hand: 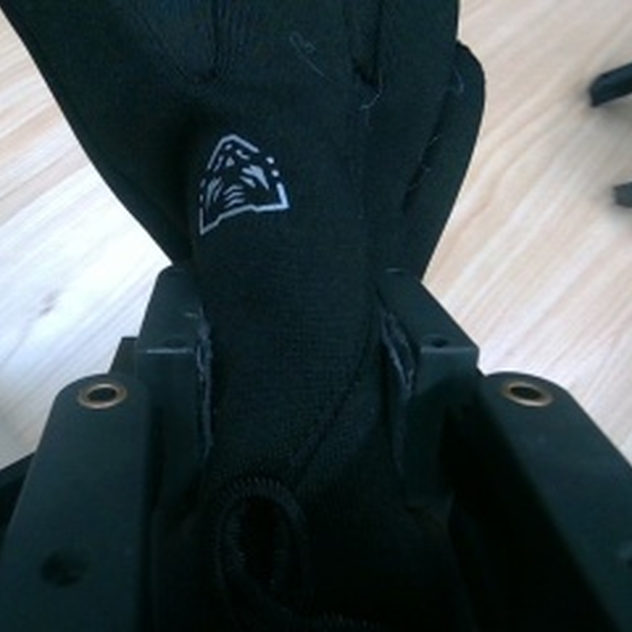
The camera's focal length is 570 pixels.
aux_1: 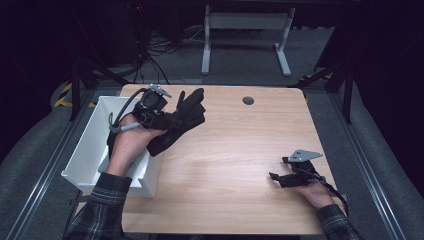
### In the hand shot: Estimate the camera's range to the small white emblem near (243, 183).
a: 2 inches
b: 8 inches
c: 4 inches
c

